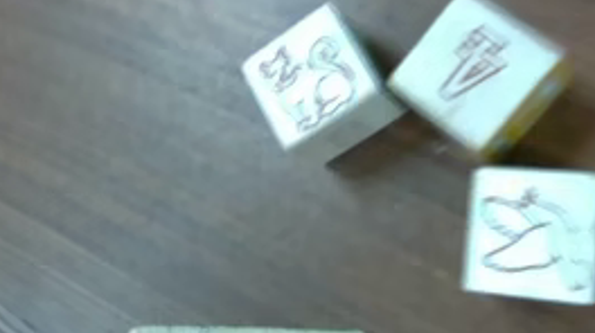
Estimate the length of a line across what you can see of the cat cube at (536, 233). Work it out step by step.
True span ≈ 3.0 cm
Edges: (532, 297), (542, 170)
Span in the image = √((542 − 532)² + (297 − 170)²) = 127 px
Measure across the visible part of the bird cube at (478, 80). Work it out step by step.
True span ≈ 3.1 cm
Edges: (440, 130), (523, 23)
Span in the image = √((523 − 440)² + (130 − 23)²) = 135 px
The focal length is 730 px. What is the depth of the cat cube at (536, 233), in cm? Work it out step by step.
Depth = focal length × true span ÷ span in the image = 730 × 3.0 ÷ 127 = 17.2 cm
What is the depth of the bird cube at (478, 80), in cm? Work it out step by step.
Depth = focal length × true span ÷ span in the image = 730 × 3.1 ÷ 135 = 16.8 cm
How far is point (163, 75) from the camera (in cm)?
25.1
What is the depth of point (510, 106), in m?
0.173
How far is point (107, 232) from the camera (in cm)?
25.9
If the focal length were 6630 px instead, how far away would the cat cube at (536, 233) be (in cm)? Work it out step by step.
Depth = focal length × true span ÷ span in the image = 6630 × 3.0 ÷ 127 = 156.6 cm
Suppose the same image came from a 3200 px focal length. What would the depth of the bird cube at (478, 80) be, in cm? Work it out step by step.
Depth = focal length × true span ÷ span in the image = 3200 × 3.1 ÷ 135 = 73.5 cm
